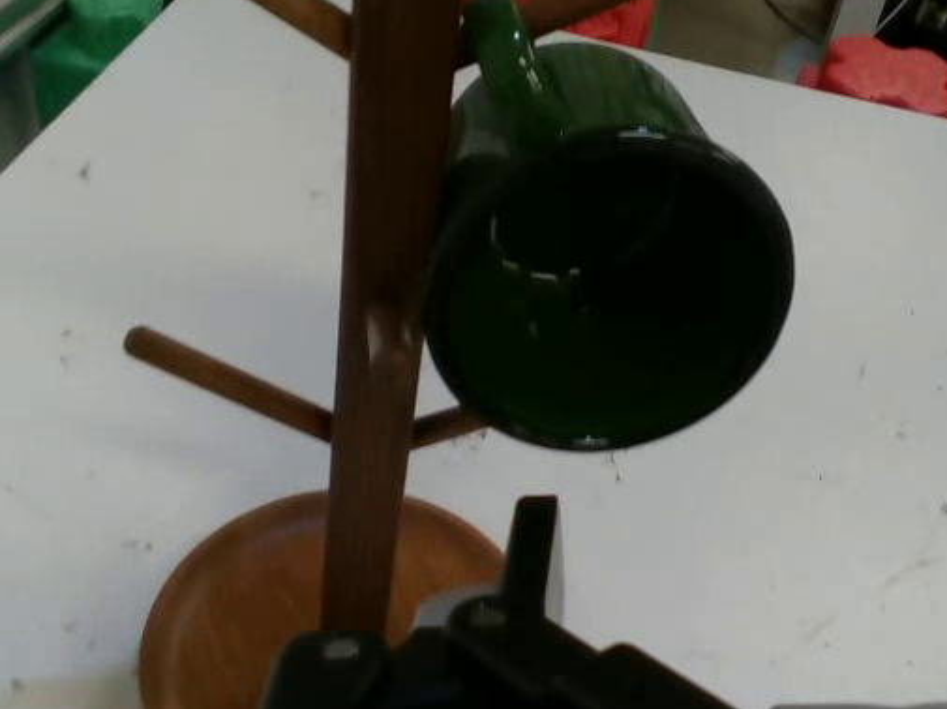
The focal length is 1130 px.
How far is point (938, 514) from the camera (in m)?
0.559
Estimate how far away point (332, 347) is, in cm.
57.8
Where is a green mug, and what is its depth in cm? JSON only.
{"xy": [610, 297], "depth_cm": 34.5}
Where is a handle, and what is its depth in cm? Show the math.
Location: (535, 113)
Edges: (484, 81), (535, 56)
Apparent span = sqrt((535 - 484)^2 + (81 - 56)^2) = 57 px
Real span: about 1.3 cm
Depth = focal length * real span / apparent span = 1130 * 1.3 / 57 = 25.8 cm
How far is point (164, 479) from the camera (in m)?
0.499
